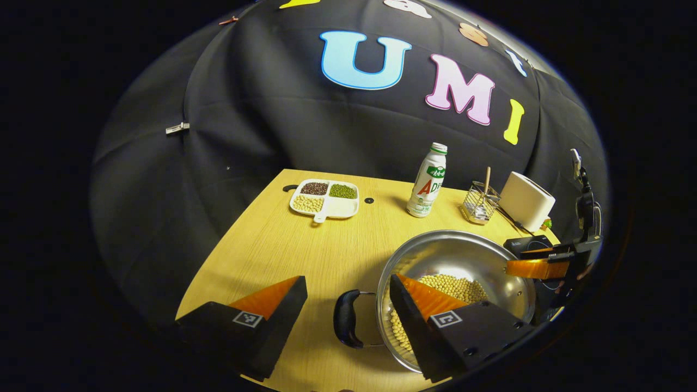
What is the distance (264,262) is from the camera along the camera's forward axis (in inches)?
9.92

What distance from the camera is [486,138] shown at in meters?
0.567

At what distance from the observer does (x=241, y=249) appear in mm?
266

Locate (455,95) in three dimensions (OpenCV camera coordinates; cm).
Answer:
(42.5, -46.8, 46.8)

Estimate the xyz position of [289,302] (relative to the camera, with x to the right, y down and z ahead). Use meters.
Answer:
(-0.043, 0.086, 0.102)

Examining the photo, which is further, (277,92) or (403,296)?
(277,92)

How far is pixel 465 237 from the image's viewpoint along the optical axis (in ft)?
0.791

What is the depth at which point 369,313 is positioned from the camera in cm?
19.2

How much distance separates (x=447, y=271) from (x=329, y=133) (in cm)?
57.5

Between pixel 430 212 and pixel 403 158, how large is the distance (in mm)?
301

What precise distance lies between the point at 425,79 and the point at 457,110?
0.636ft

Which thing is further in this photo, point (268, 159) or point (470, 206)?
point (268, 159)

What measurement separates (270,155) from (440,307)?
2.200ft

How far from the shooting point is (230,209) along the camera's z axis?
0.611m

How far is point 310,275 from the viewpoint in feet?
0.810

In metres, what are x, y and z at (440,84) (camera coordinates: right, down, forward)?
(0.350, -0.498, 0.448)

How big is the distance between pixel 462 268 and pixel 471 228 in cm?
19.5

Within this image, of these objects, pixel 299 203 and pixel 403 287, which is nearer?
pixel 403 287

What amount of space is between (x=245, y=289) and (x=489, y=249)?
412 mm

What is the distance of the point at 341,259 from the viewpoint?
0.282 m

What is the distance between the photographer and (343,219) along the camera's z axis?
1.257 feet

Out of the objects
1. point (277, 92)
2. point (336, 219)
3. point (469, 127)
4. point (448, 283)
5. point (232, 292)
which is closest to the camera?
point (232, 292)

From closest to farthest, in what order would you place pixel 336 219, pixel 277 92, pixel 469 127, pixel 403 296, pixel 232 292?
1. pixel 403 296
2. pixel 232 292
3. pixel 336 219
4. pixel 277 92
5. pixel 469 127
